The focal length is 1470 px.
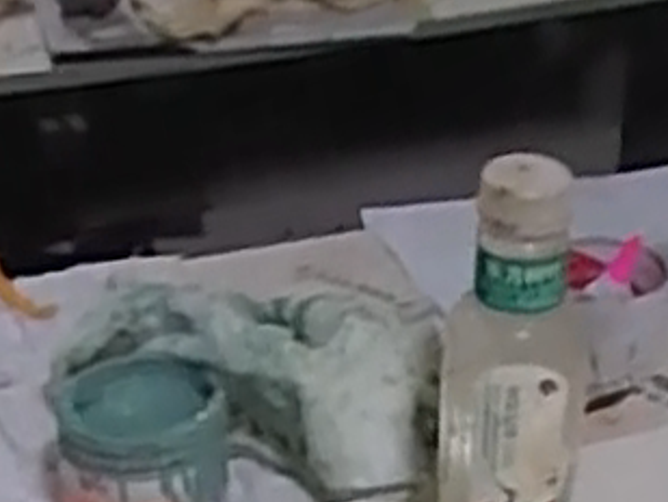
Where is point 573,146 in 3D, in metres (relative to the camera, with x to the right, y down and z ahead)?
(0.342, -0.149, 2.071)

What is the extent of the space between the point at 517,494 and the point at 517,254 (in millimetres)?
114

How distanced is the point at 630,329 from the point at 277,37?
27.61 inches

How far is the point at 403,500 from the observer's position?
2.459 ft

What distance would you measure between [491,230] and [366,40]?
0.943m

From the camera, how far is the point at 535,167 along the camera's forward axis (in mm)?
629

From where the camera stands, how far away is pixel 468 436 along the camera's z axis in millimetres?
660

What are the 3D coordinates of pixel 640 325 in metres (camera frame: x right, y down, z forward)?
(0.187, 0.046, 0.882)

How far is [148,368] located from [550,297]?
25.4cm

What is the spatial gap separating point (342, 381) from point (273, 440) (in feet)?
0.250

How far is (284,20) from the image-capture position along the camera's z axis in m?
1.486

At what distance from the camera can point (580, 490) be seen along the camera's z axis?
76.8 centimetres

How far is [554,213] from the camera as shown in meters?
0.615

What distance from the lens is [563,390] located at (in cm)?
63.8

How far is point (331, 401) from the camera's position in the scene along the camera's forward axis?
75.2cm

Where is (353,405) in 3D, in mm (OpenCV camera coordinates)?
(10, 79, 755)

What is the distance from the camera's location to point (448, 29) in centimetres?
159.1
